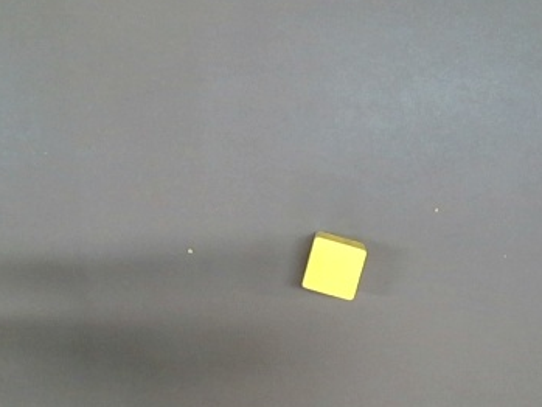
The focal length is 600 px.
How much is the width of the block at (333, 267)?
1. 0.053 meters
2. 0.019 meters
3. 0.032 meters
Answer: 1. 0.053 meters
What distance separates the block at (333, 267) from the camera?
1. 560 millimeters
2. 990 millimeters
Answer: 1. 560 millimeters
